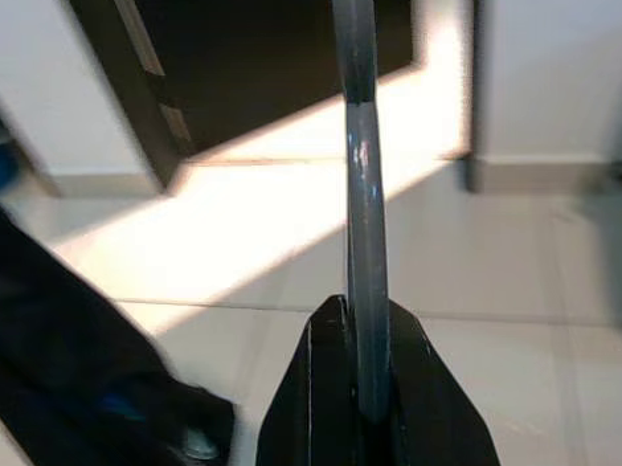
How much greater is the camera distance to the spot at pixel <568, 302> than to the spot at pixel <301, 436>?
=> Roughly 34.3 inches farther from the camera.
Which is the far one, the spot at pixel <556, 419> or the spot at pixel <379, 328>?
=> Looks like the spot at pixel <556, 419>.
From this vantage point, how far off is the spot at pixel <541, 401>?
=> Its depth is about 32.7 inches.
